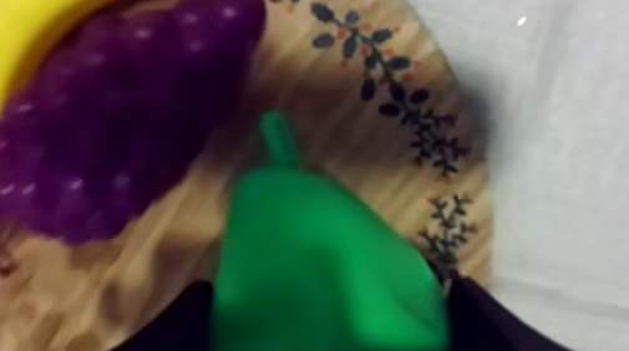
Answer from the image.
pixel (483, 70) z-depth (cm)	18.6
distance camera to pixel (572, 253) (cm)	20.3
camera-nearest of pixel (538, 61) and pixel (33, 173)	pixel (33, 173)
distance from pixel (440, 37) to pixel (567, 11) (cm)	6.1
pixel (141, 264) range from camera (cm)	20.4
